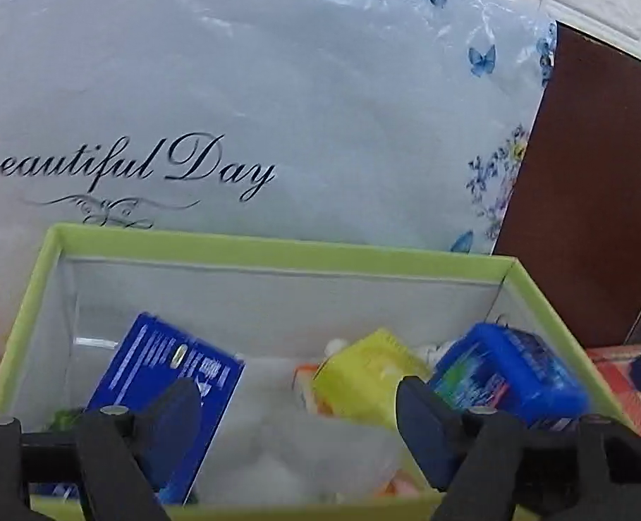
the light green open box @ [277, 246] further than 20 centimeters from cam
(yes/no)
yes
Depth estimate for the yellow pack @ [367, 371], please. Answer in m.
roughly 0.256 meters
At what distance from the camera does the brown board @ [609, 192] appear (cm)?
roughly 34.2 centimeters
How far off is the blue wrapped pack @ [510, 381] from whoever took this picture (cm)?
roughly 22.7 centimeters
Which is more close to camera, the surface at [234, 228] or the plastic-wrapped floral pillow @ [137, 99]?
the plastic-wrapped floral pillow @ [137, 99]
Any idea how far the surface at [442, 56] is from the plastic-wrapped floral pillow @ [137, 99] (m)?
roughly 0.158 meters
